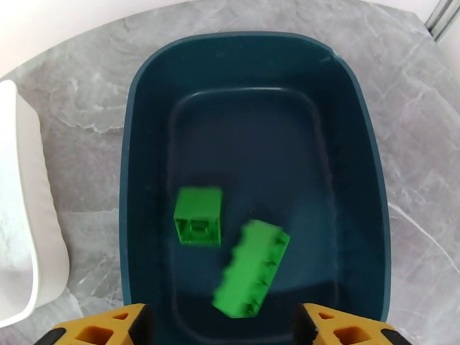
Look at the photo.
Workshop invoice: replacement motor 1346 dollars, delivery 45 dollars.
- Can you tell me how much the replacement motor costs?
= The replacement motor costs 1346 dollars.
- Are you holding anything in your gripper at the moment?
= No, my gripper isn't holding anything.
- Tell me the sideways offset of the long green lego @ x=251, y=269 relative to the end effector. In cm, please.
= 2 to the right
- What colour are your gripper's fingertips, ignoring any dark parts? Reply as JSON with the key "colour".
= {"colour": "yellow"}
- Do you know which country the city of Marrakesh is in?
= Morocco
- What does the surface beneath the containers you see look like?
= It is a grey surface with a marble-like pattern.
